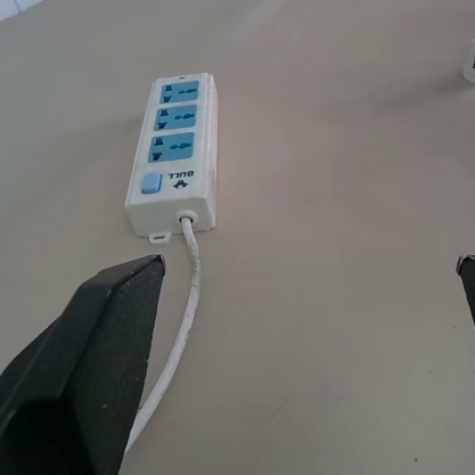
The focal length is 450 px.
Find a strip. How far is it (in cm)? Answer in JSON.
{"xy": [175, 152], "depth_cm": 32.1}
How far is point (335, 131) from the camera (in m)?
0.38
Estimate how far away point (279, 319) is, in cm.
25.9
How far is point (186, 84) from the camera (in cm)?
38.2
